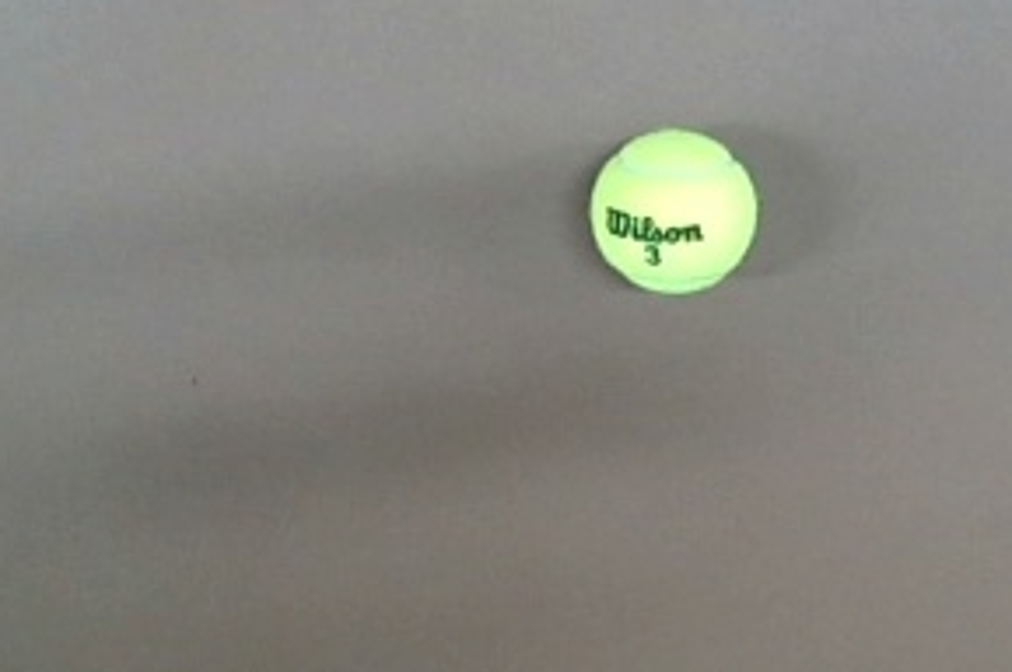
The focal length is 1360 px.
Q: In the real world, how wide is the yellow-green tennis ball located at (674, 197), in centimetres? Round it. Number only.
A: 7
